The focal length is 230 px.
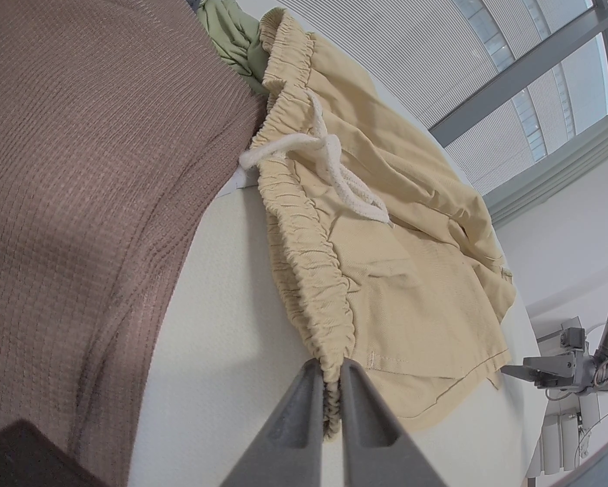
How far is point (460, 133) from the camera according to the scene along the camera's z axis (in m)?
1.100

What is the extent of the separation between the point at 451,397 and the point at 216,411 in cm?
16.6

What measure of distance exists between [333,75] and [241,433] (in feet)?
0.665

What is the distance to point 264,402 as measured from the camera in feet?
0.247

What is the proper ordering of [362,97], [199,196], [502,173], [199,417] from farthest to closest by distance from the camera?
[502,173] → [362,97] → [199,196] → [199,417]

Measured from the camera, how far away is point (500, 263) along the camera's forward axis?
26.6cm

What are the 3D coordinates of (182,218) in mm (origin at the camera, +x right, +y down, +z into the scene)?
(-47, -9, 81)

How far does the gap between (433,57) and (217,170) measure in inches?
55.81

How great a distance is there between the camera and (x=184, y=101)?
8.5cm

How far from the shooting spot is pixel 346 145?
0.137 m

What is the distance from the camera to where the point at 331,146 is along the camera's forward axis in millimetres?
105

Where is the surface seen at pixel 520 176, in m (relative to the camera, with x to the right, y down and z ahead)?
(1.615, -0.516, 1.198)

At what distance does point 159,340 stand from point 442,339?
173 mm

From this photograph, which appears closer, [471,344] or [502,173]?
[471,344]

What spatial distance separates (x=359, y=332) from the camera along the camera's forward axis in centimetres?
9.8

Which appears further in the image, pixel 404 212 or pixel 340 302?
pixel 404 212

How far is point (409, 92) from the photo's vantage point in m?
1.050

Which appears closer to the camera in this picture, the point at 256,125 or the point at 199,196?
the point at 199,196

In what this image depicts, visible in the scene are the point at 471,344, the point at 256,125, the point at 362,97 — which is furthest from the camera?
the point at 471,344

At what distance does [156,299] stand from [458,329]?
0.706 feet

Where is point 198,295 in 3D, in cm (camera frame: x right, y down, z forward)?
(-4.1, 2.0, 8.3)

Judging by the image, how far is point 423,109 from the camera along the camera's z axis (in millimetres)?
1124

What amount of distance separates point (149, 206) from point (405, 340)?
136mm
